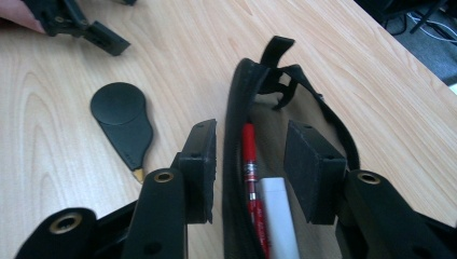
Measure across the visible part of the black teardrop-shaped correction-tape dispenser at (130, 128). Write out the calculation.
Real size ≈ 3.7 cm
Opposite edges: (111, 142), (147, 118)
Apparent size = √((147 − 111)² + (142 − 118)²) = 43 px
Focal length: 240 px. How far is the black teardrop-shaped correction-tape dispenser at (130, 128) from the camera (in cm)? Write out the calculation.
Distance from the camera = focal length × real size ÷ apparent size = 240 × 3.7 ÷ 43 = 20.7 cm
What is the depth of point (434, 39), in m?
1.480
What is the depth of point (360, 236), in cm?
6.6
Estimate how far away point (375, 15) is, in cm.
139.7
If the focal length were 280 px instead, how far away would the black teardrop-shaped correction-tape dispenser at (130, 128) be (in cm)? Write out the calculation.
Distance from the camera = focal length × real size ÷ apparent size = 280 × 3.7 ÷ 43 = 24.1 cm
